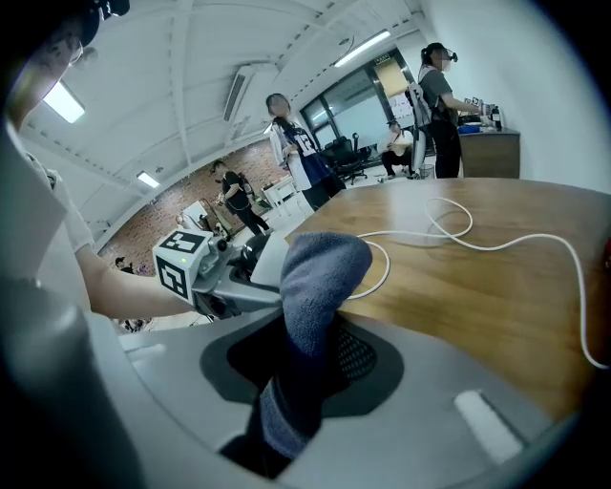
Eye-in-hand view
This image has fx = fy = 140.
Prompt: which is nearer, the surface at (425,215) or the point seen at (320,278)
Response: The point seen at (320,278)

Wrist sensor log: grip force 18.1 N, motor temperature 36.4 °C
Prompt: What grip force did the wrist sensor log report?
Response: 18.1 N

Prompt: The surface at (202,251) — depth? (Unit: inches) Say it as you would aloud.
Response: Seven inches

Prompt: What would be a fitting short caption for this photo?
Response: Gripper holding fabric beside a wooden table

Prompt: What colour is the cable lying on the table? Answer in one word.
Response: White

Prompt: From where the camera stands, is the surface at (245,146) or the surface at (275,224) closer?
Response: The surface at (275,224)

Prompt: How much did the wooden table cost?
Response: The photo can't tell us what the table cost.

